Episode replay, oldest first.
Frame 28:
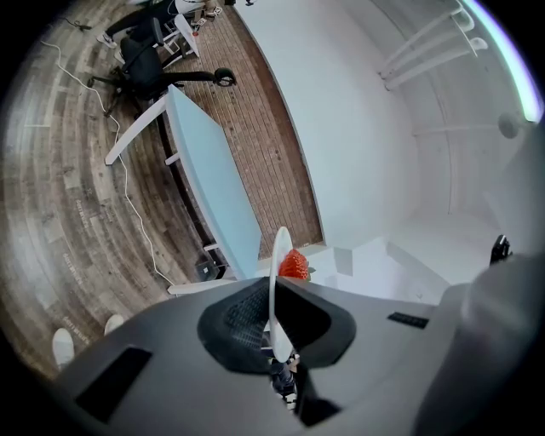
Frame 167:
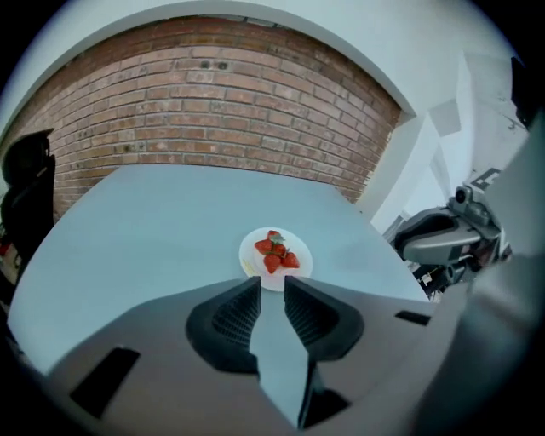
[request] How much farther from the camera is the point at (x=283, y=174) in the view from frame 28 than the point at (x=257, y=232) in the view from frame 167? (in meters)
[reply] 0.99 m
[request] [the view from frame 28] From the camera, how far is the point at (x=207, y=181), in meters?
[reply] about 0.59 m
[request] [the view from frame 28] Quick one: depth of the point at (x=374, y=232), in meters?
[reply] about 1.35 m
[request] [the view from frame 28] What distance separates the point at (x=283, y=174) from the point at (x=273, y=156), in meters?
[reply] about 0.21 m
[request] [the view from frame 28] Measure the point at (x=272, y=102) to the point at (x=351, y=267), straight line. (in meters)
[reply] about 1.94 m
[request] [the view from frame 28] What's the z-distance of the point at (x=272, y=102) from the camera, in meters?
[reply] about 1.05 m
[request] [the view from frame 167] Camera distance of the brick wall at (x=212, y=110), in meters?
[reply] about 0.41 m
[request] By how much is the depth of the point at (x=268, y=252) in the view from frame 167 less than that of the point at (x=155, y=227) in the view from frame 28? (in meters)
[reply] 0.64 m
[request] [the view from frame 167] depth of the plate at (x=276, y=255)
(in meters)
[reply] about 0.23 m
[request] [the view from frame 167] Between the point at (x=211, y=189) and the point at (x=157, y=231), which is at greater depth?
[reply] the point at (x=211, y=189)
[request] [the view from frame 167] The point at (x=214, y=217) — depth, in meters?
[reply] about 0.31 m
